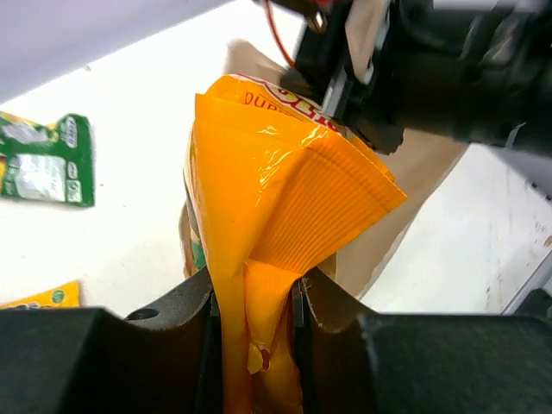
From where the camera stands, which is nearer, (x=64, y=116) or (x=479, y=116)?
(x=479, y=116)

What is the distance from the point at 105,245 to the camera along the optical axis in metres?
0.436

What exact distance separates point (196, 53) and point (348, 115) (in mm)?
531

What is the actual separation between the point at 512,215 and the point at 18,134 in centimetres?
72.5

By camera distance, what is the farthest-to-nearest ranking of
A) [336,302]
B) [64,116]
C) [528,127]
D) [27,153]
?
1. [64,116]
2. [27,153]
3. [528,127]
4. [336,302]

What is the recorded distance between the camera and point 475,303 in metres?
0.462

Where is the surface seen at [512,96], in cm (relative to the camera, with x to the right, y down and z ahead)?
(8.4, -4.1, 12.1)

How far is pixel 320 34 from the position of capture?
129 millimetres

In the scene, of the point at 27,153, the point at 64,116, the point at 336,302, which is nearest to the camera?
the point at 336,302

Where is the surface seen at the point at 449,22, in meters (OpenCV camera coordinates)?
(0.065, -0.072, 0.128)

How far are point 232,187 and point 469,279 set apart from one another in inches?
19.31

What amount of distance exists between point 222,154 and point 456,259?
0.488 metres

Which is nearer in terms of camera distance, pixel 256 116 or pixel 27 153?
pixel 256 116

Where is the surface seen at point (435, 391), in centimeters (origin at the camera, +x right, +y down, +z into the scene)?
(1.4, 1.6, 2.9)

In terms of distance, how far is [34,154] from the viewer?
16.75 inches

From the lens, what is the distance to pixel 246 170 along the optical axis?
0.279 feet

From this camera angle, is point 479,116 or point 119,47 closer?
point 479,116

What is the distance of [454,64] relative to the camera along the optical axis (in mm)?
127

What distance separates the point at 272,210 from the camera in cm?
8.7

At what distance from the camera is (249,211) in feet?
0.278

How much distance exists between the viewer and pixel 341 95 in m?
0.132

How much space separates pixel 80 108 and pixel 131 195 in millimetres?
175
